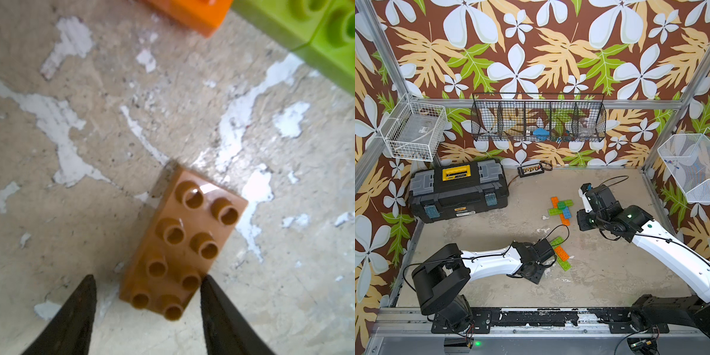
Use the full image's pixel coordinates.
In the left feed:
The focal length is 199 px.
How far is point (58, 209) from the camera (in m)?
0.09
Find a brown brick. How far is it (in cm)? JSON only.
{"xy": [182, 242], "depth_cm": 8.3}
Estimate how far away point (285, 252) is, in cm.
10.1
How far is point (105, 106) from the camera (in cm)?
7.9
